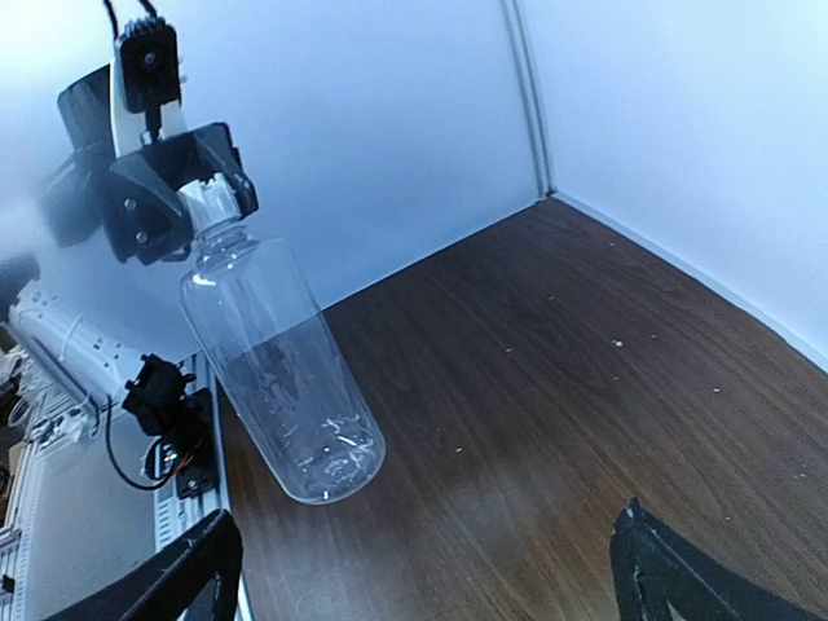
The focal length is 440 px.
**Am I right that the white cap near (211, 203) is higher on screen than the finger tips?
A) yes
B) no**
A

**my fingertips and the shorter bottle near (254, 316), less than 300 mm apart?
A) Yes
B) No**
A

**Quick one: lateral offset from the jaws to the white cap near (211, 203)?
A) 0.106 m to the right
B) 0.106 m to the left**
B

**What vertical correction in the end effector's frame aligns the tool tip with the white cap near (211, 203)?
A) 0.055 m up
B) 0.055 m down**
A

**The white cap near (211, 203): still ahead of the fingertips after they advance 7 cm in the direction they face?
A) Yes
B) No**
A

